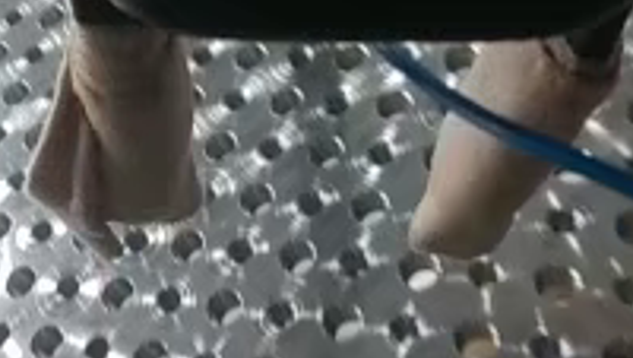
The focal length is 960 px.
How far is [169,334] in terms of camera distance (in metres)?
0.217

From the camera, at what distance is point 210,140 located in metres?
0.243

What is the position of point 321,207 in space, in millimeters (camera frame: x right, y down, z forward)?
(1, 7, 222)

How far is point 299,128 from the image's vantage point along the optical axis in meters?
0.236

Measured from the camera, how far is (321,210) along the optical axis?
0.222 m

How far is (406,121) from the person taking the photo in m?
0.227

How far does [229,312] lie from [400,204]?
0.045m

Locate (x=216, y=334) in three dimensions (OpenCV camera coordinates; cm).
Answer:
(-2.2, 3.4, 21.4)

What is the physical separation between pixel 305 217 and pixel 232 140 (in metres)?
0.032

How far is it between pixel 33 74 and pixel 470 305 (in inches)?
5.77

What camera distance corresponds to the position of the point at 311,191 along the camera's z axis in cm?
22.5

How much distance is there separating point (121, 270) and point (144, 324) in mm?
16

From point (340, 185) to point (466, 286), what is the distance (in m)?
0.039

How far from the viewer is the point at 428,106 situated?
0.227 metres

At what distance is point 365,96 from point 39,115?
9.4 centimetres

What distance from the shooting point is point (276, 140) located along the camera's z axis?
23.7 cm

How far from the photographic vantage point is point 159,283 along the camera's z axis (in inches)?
8.86

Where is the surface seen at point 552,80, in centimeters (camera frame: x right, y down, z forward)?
(3.1, -1.3, 13.0)
